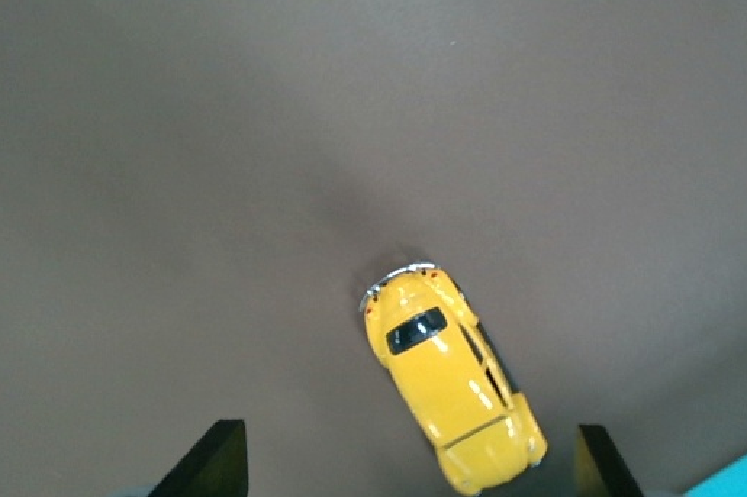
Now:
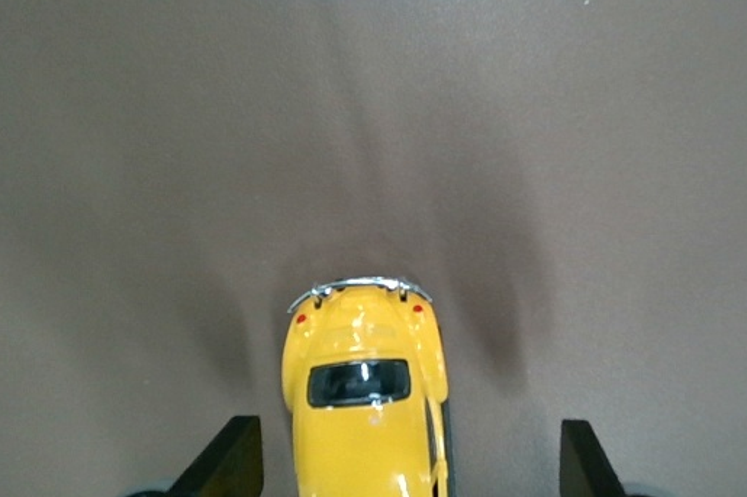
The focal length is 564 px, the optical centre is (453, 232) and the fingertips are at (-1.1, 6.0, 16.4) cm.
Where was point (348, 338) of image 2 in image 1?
[400, 309]
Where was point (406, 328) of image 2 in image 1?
[431, 289]
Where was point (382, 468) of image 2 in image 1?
[449, 373]
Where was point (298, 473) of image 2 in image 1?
[403, 394]
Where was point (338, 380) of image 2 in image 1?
[403, 334]
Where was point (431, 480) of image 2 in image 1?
[482, 369]
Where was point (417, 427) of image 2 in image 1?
[460, 343]
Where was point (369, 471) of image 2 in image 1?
[442, 378]
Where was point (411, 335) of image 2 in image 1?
[436, 292]
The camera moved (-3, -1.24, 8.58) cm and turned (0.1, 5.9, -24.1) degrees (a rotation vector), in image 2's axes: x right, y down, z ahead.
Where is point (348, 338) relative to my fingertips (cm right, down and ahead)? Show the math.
Same point in image 1: (400, 309)
Lens distortion: small
With the camera's turn undone = (400, 309) rotated by (-0.1, -5.9, 24.1) degrees = (315, 270)
Parallax in y = 270 - 338 = -68 px
Pixels from centre = 270 - 232 = 38 px
Depth = (focal length × move down - pixels from centre × move ahead) / parallax = (564 × (-1.24) - 38 × 8.58) / (-68) = (-699.36 - 326.04) / (-68) = -1025.4 / (-68) = 15.1 cm
Right of the camera = (x - centre x) × depth / focal length = (348 - 453) × 15.1 / 564 = -2.8 cm
Down from the camera = (y - centre y) × depth / focal length = (338 - 232) × 15.1 / 564 = 2.8 cm
From the fingertips = (right, down, depth) - fingertips = (-2.8, 2.8, 15.1) - (-1.1, 6.0, 16.4) = (-1.7, -3.2, -1.3) cm
Between the fingers? no
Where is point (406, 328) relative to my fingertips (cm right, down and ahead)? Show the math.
Same point in image 1: (431, 289)
Lens distortion: small
With the camera's turn undone = (431, 289) rotated by (-0.1, -5.9, 24.1) degrees = (352, 264)
Parallax in y = 264 - 328 = -64 px
Pixels from centre = 264 - 232 = 32 px
Depth = (focal length × move down - pixels from centre × move ahead) / parallax = (564 × (-1.24) - 32 × 8.58) / (-64) = (-699.36 - 274.56) / (-64) = -973.92 / (-64) = 15.2 cm
Right of the camera = (x - centre x) × depth / focal length = (406 - 453) × 15.2 / 564 = -1.3 cm
Down from the camera = (y - centre y) × depth / focal length = (328 - 232) × 15.2 / 564 = 2.6 cm
From the fingertips = (right, down, depth) - fingertips = (-1.3, 2.6, 15.2) - (-1.1, 6.0, 16.4) = (-0.2, -3.4, -1.2) cm
Between the fingers? no
